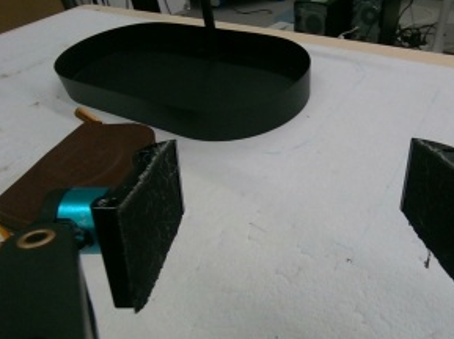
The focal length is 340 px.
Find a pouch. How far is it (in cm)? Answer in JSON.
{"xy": [73, 170], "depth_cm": 23.1}
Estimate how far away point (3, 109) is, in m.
0.36
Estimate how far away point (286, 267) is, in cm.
19.2
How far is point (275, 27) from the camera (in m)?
1.81
